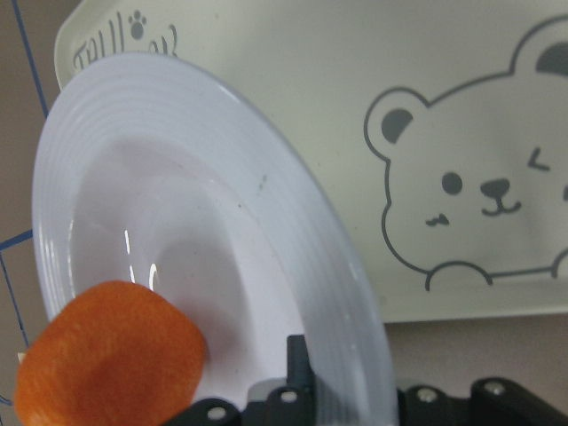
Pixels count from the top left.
what depth is the spot at <538, 161> at
(Unit: centimetres) A rough figure will do.
Answer:
Estimated at 17 centimeters.
How far away does the spot at <9, 382> sit from the point where this was shot in centimetres? A rough figure will do.
Answer:
Its depth is about 65 centimeters.
What distance separates the spot at <547, 37> from the camera in centimetres? A rough figure will do.
Answer:
16 centimeters from the camera.
Find the depth of the spot at <451, 258>. (Unit: centimetres) A rough figure will do.
Answer:
Somewhere near 20 centimeters.
depth from camera for the spot at <358, 205>
(Unit: centimetres) A rough figure will do.
Answer:
Somewhere near 22 centimeters.
What's the camera's distance to the spot at <476, 318> in centimetres? A rough figure will do.
Answer:
Depth: 20 centimeters.
I want to know how far the spot at <262, 197> is from the camera. (Unit: centimetres) A rough figure will do.
Answer:
Depth: 13 centimeters.
